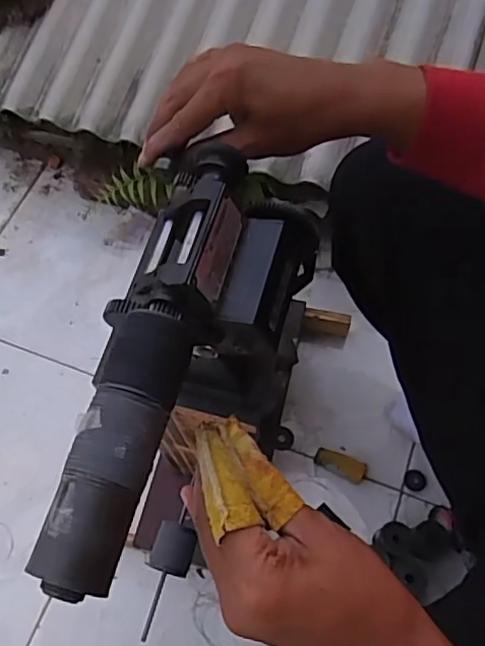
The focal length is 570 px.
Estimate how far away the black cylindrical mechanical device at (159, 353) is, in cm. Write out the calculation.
Edges: (216, 141), (72, 604)
True size ≈ 28.7 cm
Apparent size = √((216 - 72)² + (604 - 141)²) = 485 px
Depth = focal length × true size / apparent size = 570 × 28.7 / 485 = 33.7 cm
